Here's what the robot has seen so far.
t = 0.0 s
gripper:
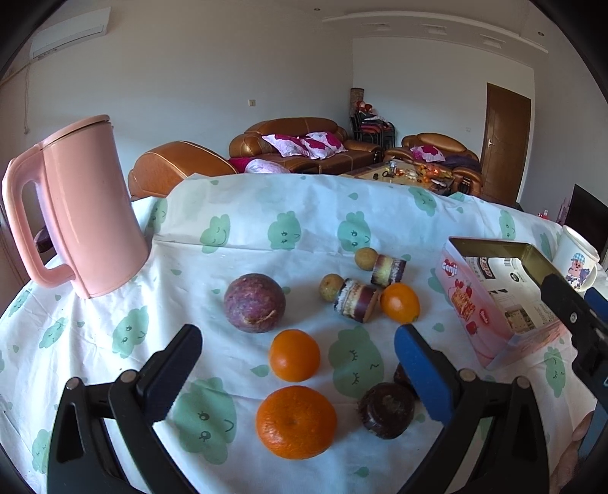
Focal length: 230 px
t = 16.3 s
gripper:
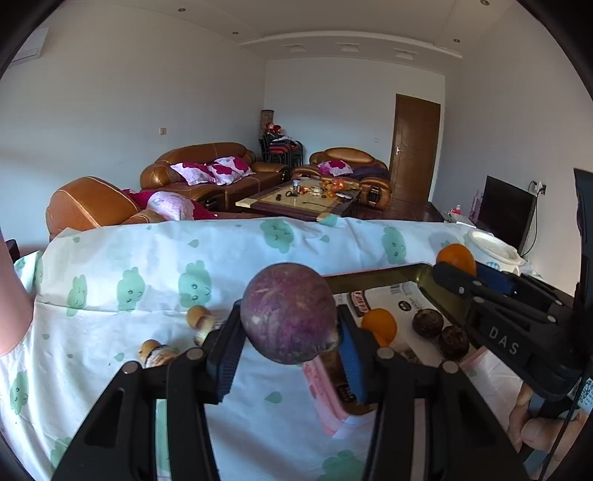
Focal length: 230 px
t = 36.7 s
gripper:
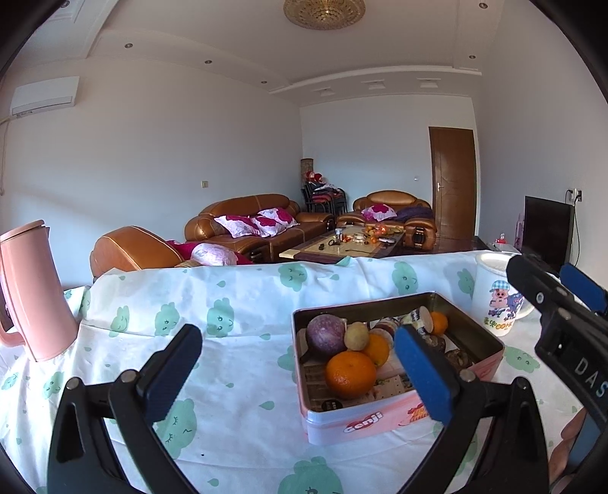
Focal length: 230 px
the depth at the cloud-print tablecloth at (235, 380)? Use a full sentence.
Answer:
The cloud-print tablecloth at (235, 380) is at a depth of 218 millimetres.
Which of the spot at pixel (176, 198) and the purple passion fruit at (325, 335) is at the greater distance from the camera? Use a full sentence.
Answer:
Comparing the spot at pixel (176, 198) with the purple passion fruit at (325, 335), the object at greater depth is the spot at pixel (176, 198).
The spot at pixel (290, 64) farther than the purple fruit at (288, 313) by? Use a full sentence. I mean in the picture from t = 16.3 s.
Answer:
Along the optical axis, the spot at pixel (290, 64) is offset behind the purple fruit at (288, 313) by 3291 millimetres.
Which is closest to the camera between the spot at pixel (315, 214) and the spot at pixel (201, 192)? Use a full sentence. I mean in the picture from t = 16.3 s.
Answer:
Of the two, the spot at pixel (315, 214) and the spot at pixel (201, 192), the one nearest the camera is the spot at pixel (315, 214).
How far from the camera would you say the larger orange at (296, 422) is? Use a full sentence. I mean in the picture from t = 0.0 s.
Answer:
The z-distance from the camera to the larger orange at (296, 422) is 101 millimetres.
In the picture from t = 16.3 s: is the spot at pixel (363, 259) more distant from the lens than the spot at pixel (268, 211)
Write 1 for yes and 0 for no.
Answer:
0
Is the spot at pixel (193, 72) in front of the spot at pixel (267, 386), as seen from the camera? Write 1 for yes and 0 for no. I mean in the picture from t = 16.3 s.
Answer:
0
